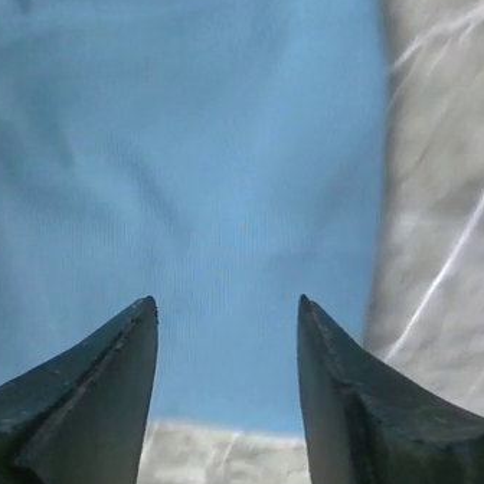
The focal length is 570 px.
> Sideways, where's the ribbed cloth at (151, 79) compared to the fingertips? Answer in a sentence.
The sideways correction needed to align the end effector with the ribbed cloth is 3.2 centimetres to the left.
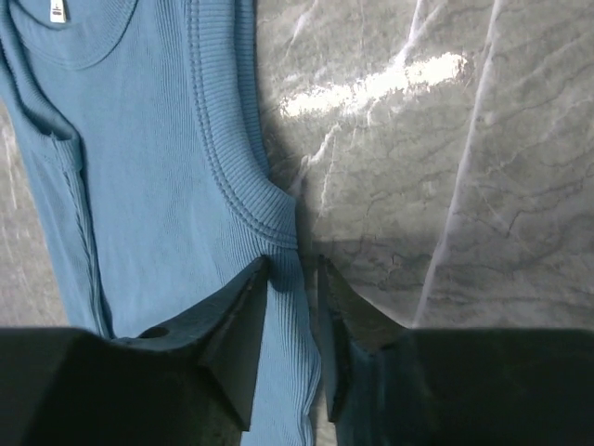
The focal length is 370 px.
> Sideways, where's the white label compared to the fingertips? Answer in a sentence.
The sideways correction needed to align the end effector with the white label is 12.8 centimetres to the left.
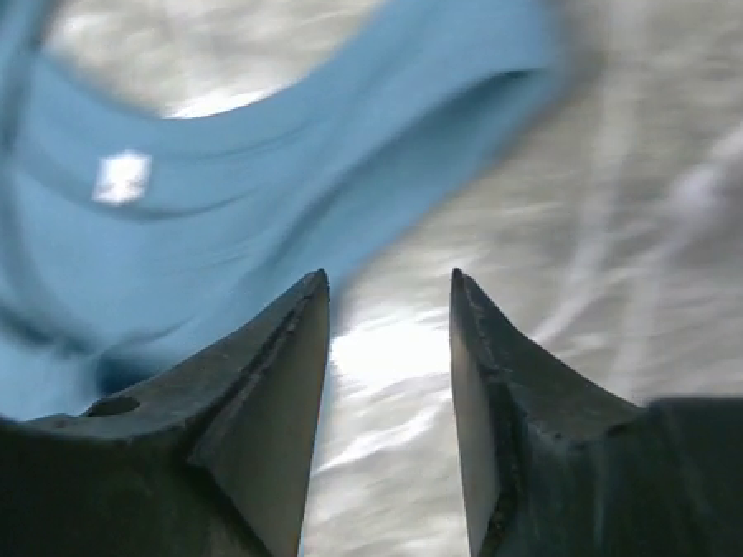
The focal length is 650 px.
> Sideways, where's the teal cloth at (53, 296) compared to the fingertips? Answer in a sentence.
The sideways correction needed to align the end effector with the teal cloth is 13.3 centimetres to the left.
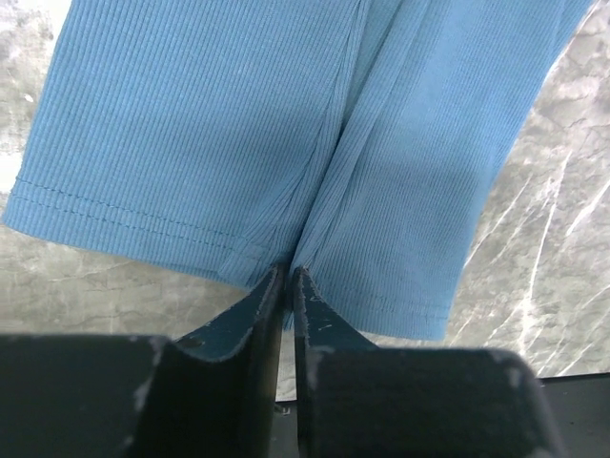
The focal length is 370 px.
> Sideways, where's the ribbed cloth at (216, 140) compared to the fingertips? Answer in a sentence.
The sideways correction needed to align the end effector with the ribbed cloth is 2.7 centimetres to the left.
